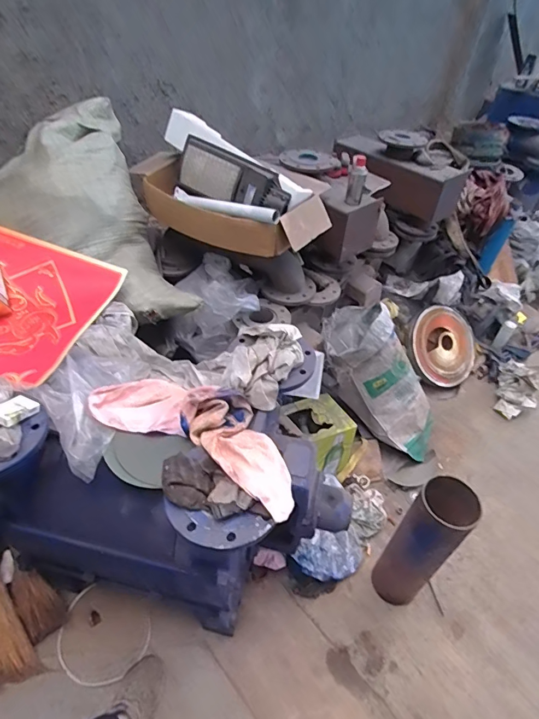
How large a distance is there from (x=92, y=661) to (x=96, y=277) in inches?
44.42

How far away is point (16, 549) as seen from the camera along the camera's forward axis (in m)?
1.220

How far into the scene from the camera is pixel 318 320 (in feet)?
5.918

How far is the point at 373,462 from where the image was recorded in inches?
68.51

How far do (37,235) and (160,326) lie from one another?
471mm

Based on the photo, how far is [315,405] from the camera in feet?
5.353

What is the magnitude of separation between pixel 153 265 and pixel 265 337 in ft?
2.019

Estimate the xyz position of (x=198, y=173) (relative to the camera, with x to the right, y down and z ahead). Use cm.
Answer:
(-26.4, -68.6, 158.9)

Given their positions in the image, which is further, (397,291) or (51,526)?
(397,291)

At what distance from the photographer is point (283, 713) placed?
1.189 m

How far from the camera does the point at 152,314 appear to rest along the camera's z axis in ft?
4.617

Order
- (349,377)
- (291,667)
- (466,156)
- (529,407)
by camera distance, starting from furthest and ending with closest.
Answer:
(466,156)
(529,407)
(349,377)
(291,667)

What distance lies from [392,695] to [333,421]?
32.43 inches

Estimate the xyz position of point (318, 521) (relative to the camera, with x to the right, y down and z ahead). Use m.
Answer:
(0.134, 0.436, 1.160)

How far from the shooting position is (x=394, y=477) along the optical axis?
174.2 centimetres

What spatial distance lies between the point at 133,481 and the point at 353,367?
0.927 m

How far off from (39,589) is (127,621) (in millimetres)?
278

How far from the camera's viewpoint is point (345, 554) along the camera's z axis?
1.439 meters

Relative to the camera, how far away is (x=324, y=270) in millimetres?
1775

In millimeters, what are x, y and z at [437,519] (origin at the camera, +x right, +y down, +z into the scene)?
(433, 410, 1106)

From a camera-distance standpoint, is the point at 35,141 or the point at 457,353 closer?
the point at 35,141

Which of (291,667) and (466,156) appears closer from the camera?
(291,667)

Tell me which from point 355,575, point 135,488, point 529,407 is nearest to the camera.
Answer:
point 135,488
